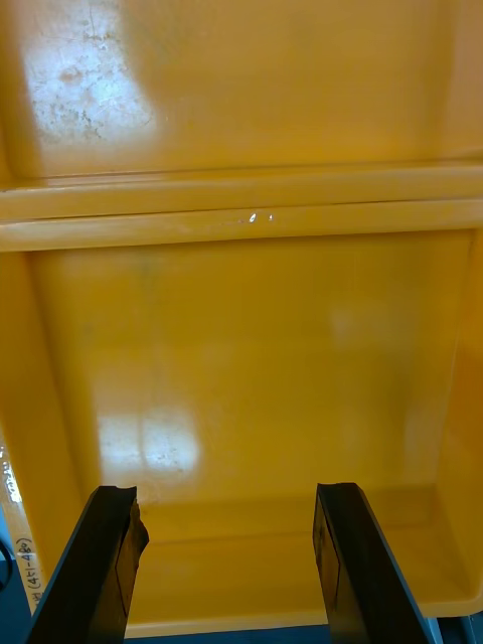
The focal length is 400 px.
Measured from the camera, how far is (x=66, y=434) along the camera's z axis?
30.8 centimetres

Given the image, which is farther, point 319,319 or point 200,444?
point 200,444

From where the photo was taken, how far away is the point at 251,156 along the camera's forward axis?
24.7cm

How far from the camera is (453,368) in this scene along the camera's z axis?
298mm

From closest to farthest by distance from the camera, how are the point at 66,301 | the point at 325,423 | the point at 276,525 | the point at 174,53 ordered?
the point at 174,53 < the point at 66,301 < the point at 325,423 < the point at 276,525

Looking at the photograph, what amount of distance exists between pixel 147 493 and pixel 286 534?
12.8 centimetres

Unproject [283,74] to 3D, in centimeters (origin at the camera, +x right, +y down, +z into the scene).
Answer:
(3.1, -14.1, 23.3)

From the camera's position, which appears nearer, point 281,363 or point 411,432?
point 281,363

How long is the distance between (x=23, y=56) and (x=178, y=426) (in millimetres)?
262

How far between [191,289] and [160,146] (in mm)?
93

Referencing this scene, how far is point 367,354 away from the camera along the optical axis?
29.3 centimetres

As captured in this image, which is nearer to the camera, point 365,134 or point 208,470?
point 365,134

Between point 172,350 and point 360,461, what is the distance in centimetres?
18.1

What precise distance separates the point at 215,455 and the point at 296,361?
0.336 ft

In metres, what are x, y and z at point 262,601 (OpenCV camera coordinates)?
(0.023, 0.222, 0.300)

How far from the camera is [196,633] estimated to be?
0.318m

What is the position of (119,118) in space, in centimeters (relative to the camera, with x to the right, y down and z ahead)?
(-6.8, -11.8, 23.8)

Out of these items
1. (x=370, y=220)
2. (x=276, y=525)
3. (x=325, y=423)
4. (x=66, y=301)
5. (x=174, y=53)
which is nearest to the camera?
(x=370, y=220)

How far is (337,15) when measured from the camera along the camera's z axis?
22.4cm

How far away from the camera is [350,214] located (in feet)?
0.647

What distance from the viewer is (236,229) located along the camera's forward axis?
7.81 inches

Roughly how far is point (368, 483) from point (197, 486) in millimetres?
144

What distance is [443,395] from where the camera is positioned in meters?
0.307
